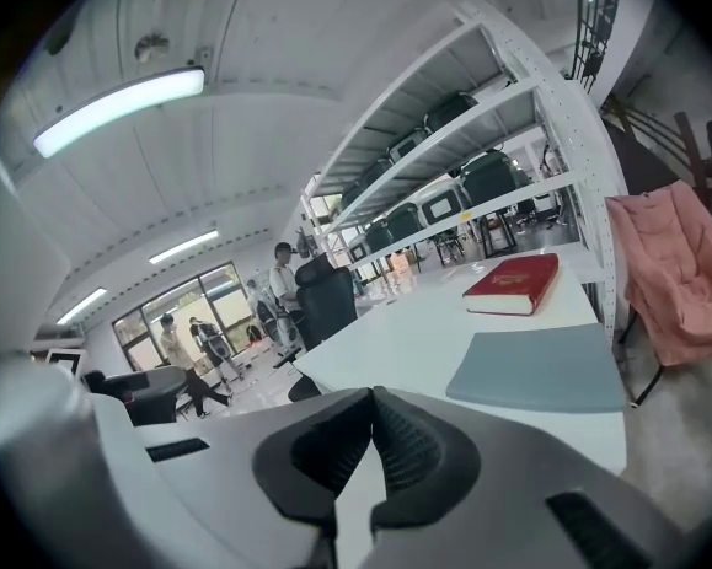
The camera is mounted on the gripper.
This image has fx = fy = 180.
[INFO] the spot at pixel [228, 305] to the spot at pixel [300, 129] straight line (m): 4.3
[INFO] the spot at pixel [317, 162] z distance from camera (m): 2.9
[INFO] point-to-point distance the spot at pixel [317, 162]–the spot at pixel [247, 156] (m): 1.2
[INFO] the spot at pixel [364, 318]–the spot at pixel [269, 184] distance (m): 3.4
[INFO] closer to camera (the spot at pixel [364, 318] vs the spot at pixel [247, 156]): spot at pixel [364, 318]
